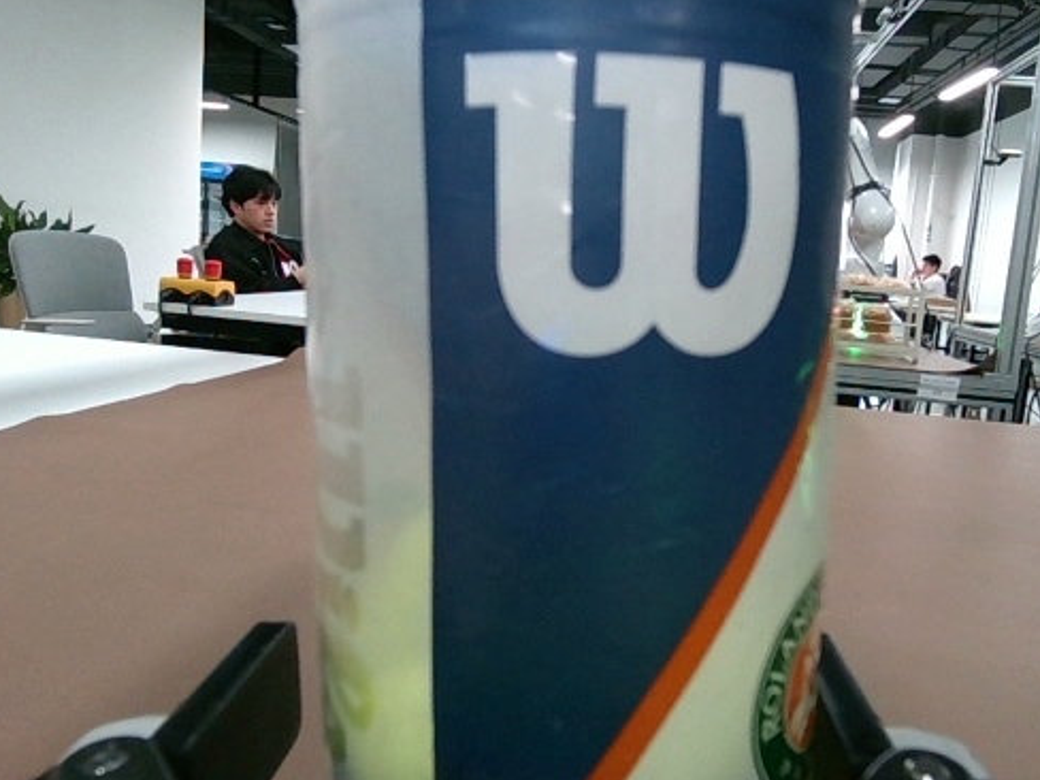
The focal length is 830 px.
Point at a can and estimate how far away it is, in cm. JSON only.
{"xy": [576, 60], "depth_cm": 7.8}
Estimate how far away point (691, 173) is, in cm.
8.2
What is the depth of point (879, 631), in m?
0.42
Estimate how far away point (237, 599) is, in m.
0.39
